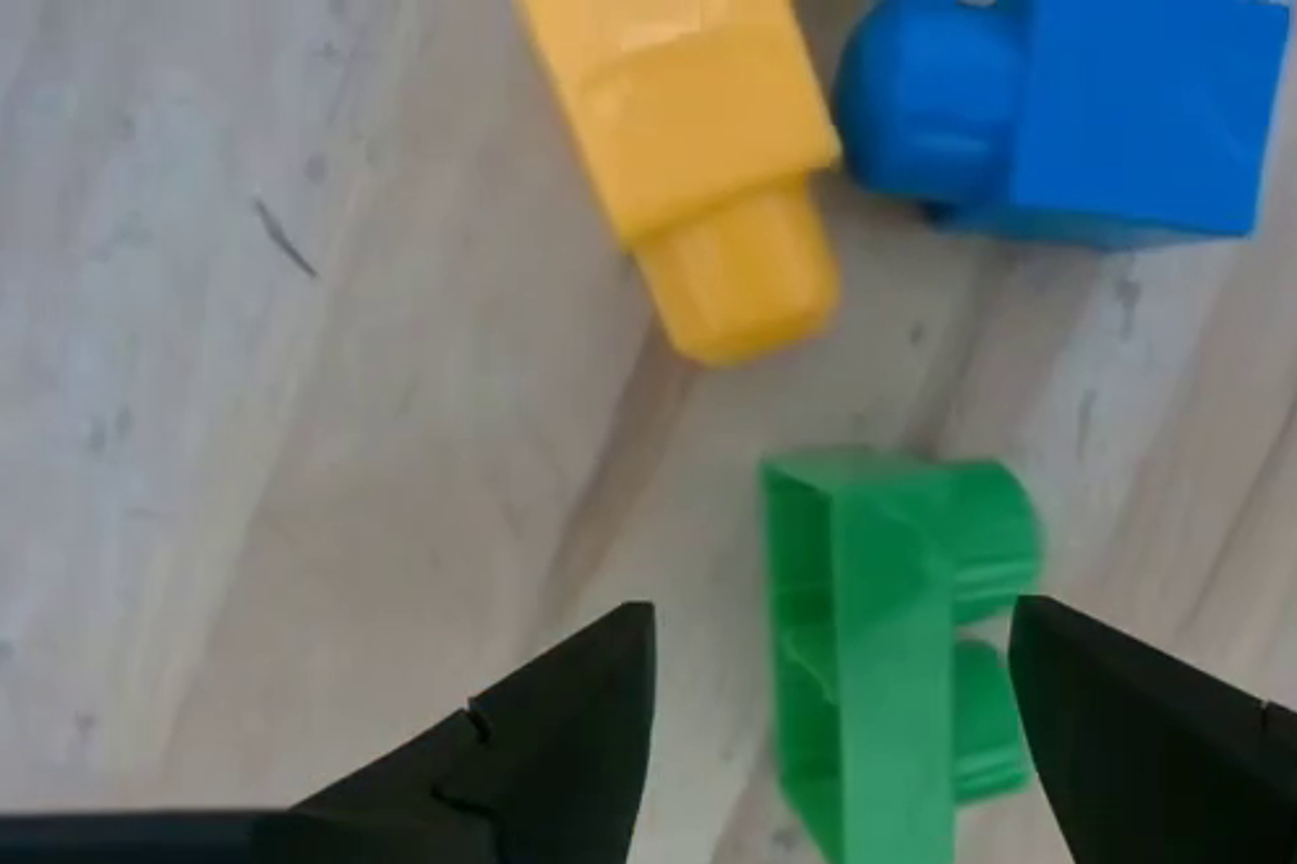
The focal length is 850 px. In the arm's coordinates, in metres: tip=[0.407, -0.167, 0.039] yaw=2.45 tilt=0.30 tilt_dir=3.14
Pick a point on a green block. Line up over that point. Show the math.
Green block: pixel (883, 651)
Where the gripper would land: (773, 567)
Offset right in the image ≈ 0.011 m
Offset up in the image ≈ -0.007 m
Image right, in the arm's axes = (cos(yaw), sin(yaw)) = (cos(2.45), sin(2.45)) = (-0.770, 0.638)
Image up, in the arm's axes = (-sin(yaw), cos(yaw)) = (-0.638, -0.770)
Move = offset right × image right + offset up × image up = 0.011 × (-0.770, 0.638) + (-0.007) × (-0.638, -0.770) = (-0.004, 0.012) m
Goal = tip + move = (0.407, -0.167) + (-0.004, 0.012) = (0.403, -0.155) m
Length of the move = √((-0.004)² + 0.012²) = 0.013 m
Lined up before the move (within 0.02 m)? 0.013 < 0.02, so yes
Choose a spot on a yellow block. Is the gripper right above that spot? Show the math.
Yellow block: pixel (692, 157)
Where the gripper would land: (773, 567)
Offset right in the image ≈ -0.016 m
Offset up in the image ≈ 0.060 m
Image right, in the arm's axes = (cos(yaw), sin(yaw)) = (cos(2.45), sin(2.45)) = (-0.770, 0.638)
Image up, in the arm's axes = (-sin(yaw), cos(yaw)) = (-0.638, -0.770)
Move = offset right × image right + offset up × image up = -0.016 × (-0.770, 0.638) + 0.060 × (-0.638, -0.770) = (-0.026, -0.056) m
Goal = tip + move = (0.407, -0.167) + (-0.026, -0.056) = (0.381, -0.223) m
Length of the move = √((-0.026)² + (-0.056)²) = 0.062 m
Lined up (within 0.02 m)? 0.062 ≥ 0.02, so no
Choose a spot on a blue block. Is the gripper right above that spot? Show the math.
Blue block: pixel (1089, 118)
Where the gripper would land: (773, 567)
Offset right in the image ≈ 0.037 m
Offset up in the image ≈ 0.066 m
Image right, in the arm's axes = (cos(yaw), sin(yaw)) = (cos(2.45), sin(2.45)) = (-0.770, 0.638)
Image up, in the arm's axes = (-sin(yaw), cos(yaw)) = (-0.638, -0.770)
Move = offset right × image right + offset up × image up = 0.037 × (-0.770, 0.638) + 0.066 × (-0.638, -0.770) = (-0.071, -0.027) m
Goal = tip + move = (0.407, -0.167) + (-0.071, -0.027) = (0.336, -0.194) m
Length of the move = √((-0.071)² + (-0.027)²) = 0.076 m
Lined up (within 0.02 m)? 0.076 ≥ 0.02, so no
